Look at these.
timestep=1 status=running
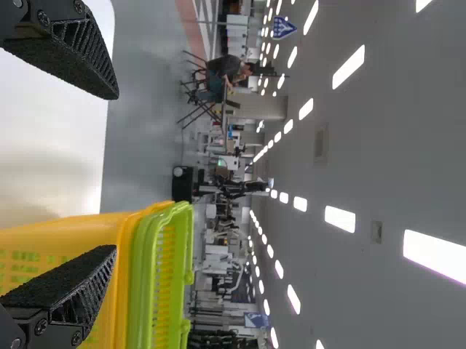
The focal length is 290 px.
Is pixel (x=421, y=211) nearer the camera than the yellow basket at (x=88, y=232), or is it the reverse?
yellow basket at (x=88, y=232)
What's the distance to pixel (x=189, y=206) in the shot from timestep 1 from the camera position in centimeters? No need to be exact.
50
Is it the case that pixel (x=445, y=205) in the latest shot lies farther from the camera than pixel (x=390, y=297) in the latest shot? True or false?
false
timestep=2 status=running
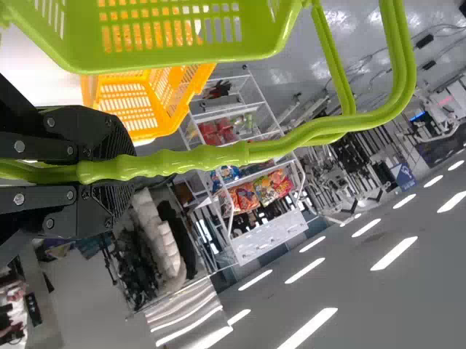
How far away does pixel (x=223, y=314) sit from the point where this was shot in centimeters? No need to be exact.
409
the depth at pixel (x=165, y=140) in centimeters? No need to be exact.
321
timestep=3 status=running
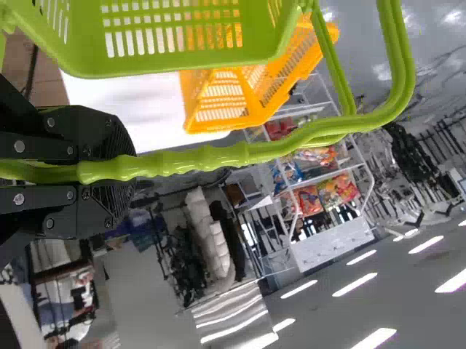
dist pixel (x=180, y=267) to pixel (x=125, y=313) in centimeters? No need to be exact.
206
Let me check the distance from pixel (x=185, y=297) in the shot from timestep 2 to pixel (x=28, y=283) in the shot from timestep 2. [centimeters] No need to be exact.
190
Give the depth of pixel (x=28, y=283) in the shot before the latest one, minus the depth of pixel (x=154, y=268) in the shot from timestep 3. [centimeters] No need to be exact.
-163
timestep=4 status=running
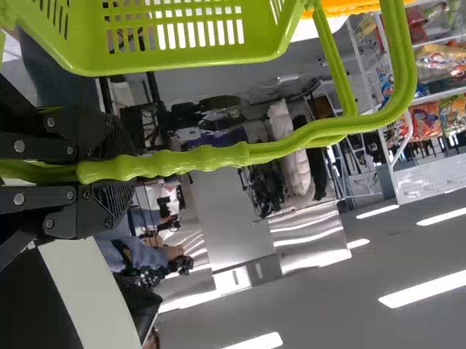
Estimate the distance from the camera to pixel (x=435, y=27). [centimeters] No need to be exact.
178
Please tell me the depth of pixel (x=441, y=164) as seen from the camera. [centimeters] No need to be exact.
166
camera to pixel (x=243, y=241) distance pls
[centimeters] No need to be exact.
432
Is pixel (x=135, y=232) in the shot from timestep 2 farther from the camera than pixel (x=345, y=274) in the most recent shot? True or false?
false
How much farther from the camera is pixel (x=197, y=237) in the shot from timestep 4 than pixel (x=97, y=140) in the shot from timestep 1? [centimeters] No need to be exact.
330
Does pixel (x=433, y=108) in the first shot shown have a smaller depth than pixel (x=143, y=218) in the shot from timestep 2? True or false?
true
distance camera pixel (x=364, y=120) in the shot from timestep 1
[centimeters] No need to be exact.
388
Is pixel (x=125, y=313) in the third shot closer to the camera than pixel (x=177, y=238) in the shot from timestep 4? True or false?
false
